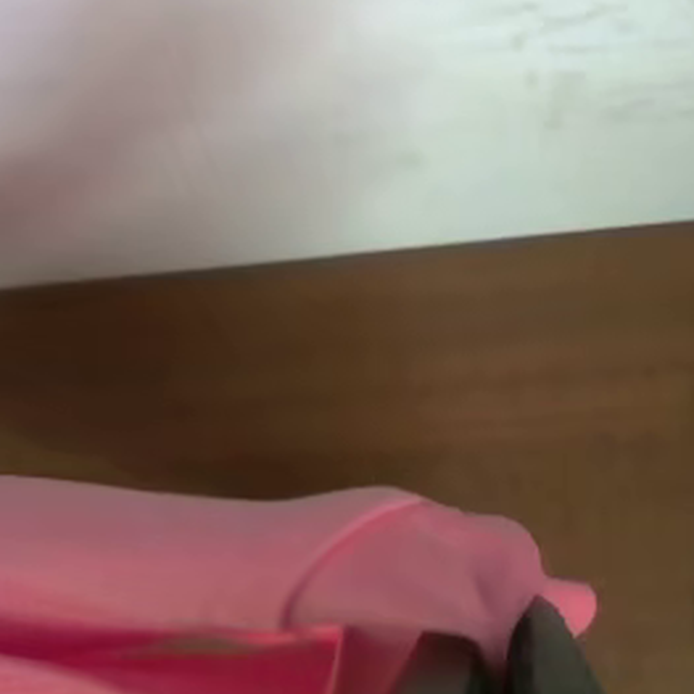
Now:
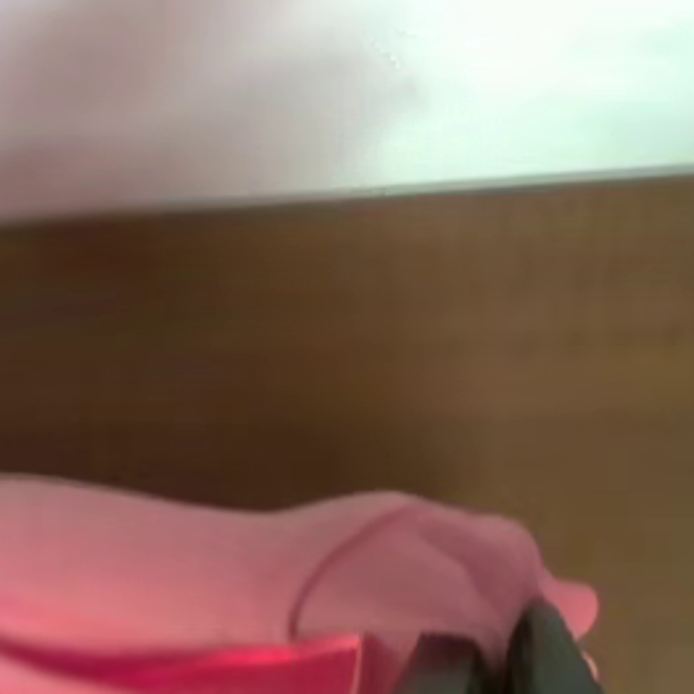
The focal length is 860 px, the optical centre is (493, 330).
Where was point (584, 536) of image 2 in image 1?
[575, 552]
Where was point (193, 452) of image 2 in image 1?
[213, 488]
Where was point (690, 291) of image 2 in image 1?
[663, 330]
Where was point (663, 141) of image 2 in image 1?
[634, 197]
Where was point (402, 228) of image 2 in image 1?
[402, 281]
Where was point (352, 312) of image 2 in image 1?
[358, 357]
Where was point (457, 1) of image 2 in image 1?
[451, 78]
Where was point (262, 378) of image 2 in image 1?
[276, 419]
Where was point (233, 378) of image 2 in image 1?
[249, 420]
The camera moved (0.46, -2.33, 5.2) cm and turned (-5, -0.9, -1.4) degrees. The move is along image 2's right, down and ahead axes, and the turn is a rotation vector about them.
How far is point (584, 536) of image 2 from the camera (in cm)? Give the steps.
Match in image 1: (575, 552)
Lens distortion: small
Corrected for the turn = (575, 552) rotated by (5, 0.9, 1.4) degrees = (583, 476)
Disparity in y = 476 - 536 = -60 px
Pixels from centre = 476 - 330 = 146 px
Depth = (focal length * move down - pixels from centre * move ahead) / disparity = (860 * (-2.33) - 146 * 5.2) / (-60) = (-2003.8 - 759.2) / (-60) = -2763 / (-60) = 46.0 cm
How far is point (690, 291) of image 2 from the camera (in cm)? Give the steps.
Match in image 1: (663, 330)
Lens distortion: small
Corrected for the turn = (663, 330) rotated by (5, 0.9, 1.4) degrees = (679, 259)
Disparity in y = 259 - 291 = -32 px
Pixels from centre = 259 - 330 = -71 px
Depth = (focal length * move down - pixels from centre * move ahead) / disparity = (860 * (-2.33) - (-71) * 5.2) / (-32) = (-2003.8 - (-369.2)) / (-32) = -1634.6 / (-32) = 51.1 cm
